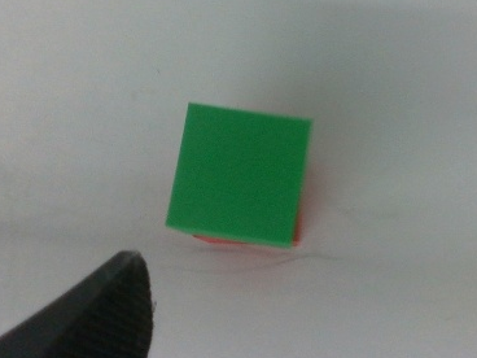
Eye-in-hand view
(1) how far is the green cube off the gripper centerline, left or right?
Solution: Laterally, the green cube lies away from the gripper tips by 30 mm to the left.
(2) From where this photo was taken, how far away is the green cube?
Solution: From the viewpoint of this photo, the green cube is 240 mm away.
